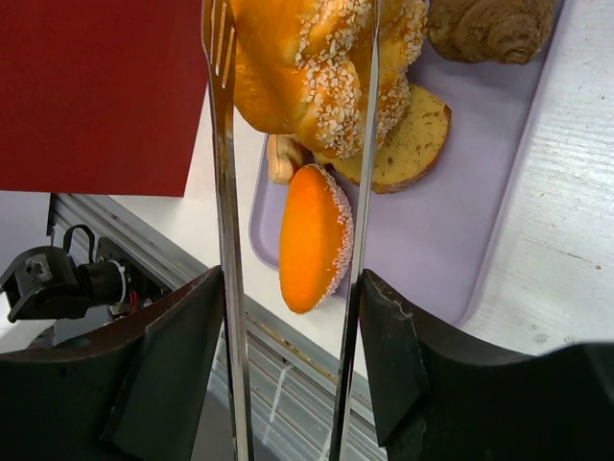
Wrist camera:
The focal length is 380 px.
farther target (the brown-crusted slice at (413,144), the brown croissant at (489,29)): The brown-crusted slice.
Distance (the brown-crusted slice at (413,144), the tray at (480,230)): 3 inches.
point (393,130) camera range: 11 inches.
